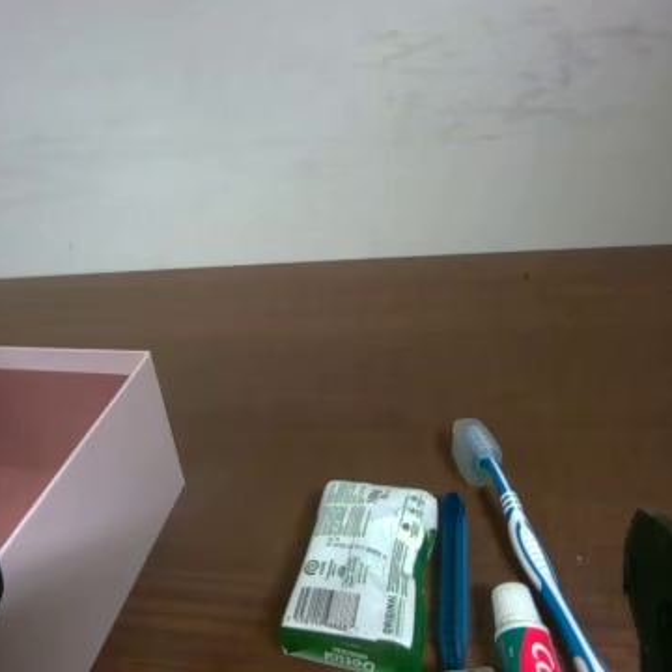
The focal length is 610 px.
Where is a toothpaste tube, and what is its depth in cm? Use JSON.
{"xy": [523, 628], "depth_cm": 23.2}
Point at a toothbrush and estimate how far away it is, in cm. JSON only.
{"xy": [473, 447], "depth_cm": 32.8}
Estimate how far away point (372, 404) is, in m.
0.408
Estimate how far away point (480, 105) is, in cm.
53.6
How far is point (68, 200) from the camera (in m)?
0.631
